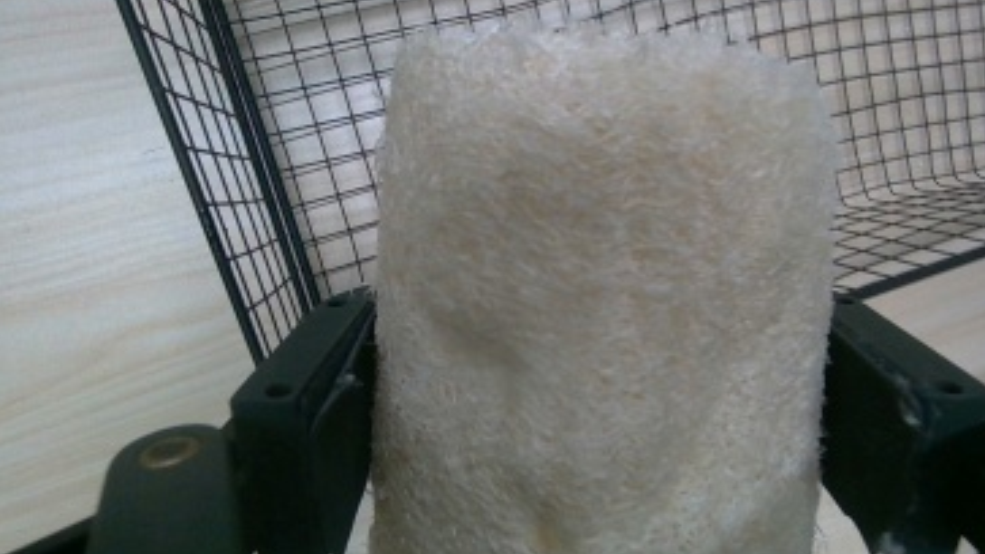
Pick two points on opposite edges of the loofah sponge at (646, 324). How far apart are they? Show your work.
Real span ≈ 5.8 cm
Edges: (382, 317), (826, 329)
Span in the image = sqrt((826 - 382)^2 + (329 - 317)^2) = 444 px
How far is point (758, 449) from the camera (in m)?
0.072
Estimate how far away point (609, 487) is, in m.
0.068
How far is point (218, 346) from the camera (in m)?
0.212
